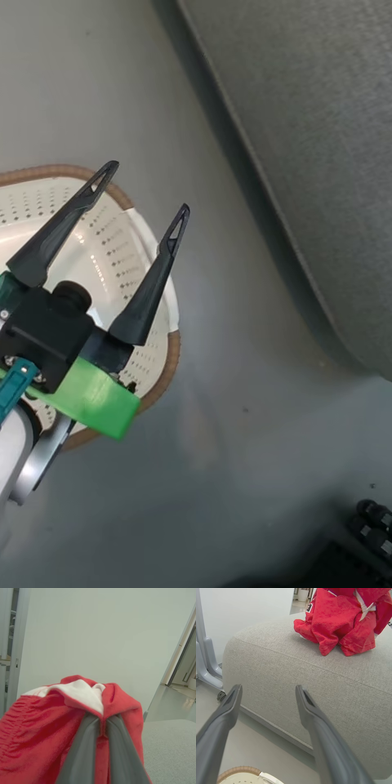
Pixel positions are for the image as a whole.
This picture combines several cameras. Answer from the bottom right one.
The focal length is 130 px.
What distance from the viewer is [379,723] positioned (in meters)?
0.28

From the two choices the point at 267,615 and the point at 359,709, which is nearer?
the point at 359,709

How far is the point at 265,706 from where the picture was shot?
37.0cm

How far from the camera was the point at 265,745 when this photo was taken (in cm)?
45.9

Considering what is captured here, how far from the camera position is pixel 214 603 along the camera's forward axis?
1.632 feet

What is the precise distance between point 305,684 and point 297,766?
0.954 feet

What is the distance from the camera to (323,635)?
295 mm

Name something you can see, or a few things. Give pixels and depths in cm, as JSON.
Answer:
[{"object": "grey seat", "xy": [335, 697], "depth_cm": 29.1}]

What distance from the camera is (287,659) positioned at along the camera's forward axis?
314 millimetres

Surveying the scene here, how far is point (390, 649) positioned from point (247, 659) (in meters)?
0.37

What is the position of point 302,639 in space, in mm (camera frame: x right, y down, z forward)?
(21, -118, 348)

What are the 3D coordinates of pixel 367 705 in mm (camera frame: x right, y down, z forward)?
(135, 37, 281)

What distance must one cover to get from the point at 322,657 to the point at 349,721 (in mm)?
143

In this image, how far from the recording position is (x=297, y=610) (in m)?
3.32

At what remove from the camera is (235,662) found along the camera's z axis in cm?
35.5

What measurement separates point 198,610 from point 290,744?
62.2 cm

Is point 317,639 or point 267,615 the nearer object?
point 317,639
